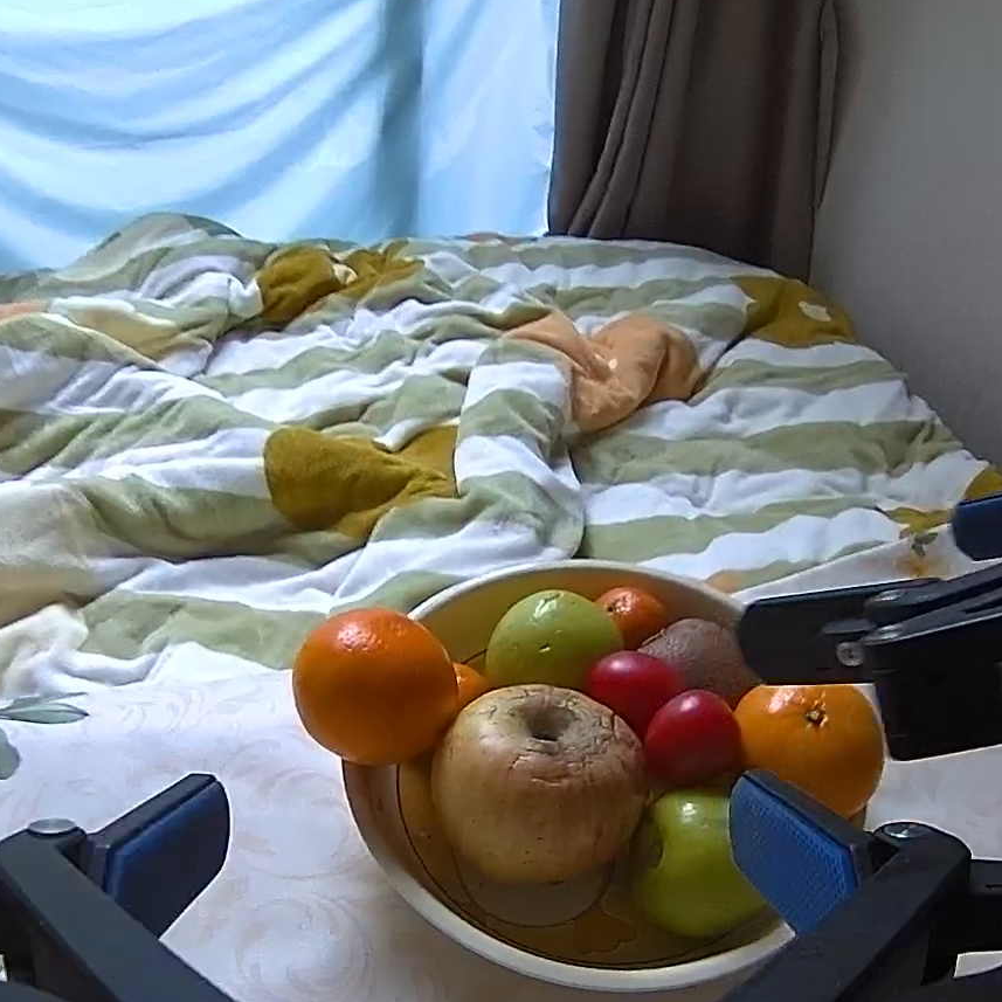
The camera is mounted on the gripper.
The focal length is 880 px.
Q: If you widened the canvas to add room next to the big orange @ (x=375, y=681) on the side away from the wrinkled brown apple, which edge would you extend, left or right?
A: left
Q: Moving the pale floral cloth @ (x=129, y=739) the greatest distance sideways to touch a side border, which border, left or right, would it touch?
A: right
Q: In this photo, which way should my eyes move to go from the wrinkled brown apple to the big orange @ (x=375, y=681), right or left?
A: left
